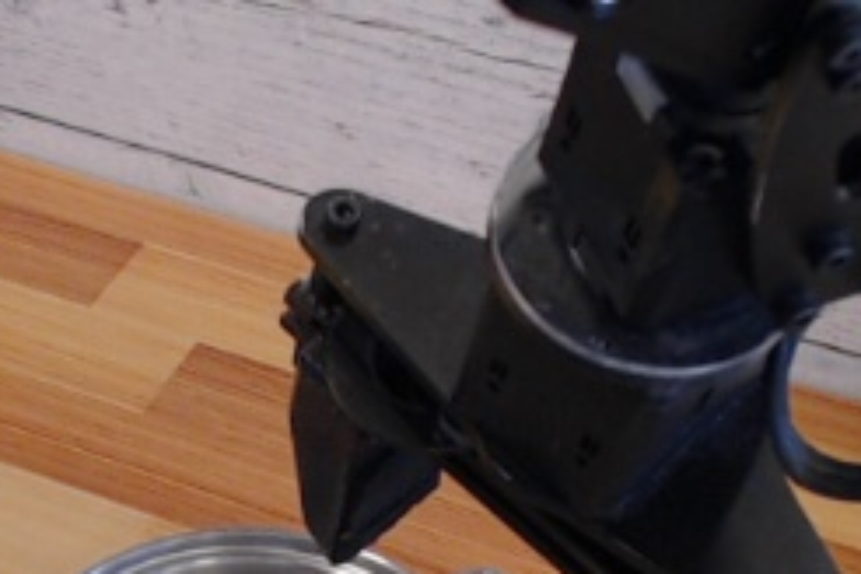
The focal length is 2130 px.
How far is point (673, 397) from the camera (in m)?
0.266
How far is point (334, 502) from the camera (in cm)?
34.3
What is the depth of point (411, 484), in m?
0.362
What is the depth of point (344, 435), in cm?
32.4
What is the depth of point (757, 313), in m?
0.256
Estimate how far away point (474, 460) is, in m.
0.319
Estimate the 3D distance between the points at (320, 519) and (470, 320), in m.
0.056
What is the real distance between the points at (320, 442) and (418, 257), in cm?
3.5
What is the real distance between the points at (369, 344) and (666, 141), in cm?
9.5
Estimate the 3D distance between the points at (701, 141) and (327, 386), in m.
0.103
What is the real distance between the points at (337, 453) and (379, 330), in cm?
2.7
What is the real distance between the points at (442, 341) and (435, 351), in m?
0.002
